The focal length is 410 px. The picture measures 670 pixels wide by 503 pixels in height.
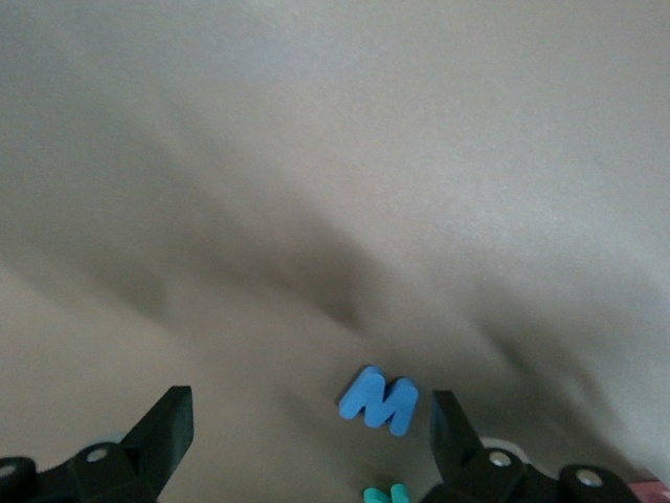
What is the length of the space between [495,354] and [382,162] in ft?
0.387

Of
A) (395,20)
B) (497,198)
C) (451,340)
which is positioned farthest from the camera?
(451,340)

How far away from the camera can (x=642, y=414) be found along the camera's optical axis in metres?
0.228

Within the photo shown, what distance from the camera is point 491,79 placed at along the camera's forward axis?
176mm

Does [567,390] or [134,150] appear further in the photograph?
[567,390]

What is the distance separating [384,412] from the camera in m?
0.215

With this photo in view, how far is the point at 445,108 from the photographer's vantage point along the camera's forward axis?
0.587ft

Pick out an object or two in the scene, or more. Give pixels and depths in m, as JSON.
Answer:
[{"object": "blue letter", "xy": [379, 398], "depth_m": 0.212}]

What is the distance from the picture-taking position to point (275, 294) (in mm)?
202

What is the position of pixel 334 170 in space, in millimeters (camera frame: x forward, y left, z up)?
(186, 2, 39)

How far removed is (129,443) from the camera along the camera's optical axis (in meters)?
0.114

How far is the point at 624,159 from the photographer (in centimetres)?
18.7

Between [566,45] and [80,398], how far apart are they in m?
0.294

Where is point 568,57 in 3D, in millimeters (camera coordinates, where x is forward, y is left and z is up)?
(174, -100, 86)

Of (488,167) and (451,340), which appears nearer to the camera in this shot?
(488,167)

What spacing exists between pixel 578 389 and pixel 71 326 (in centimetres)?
27.1

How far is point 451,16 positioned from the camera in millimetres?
169

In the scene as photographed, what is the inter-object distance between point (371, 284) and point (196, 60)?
0.418 feet
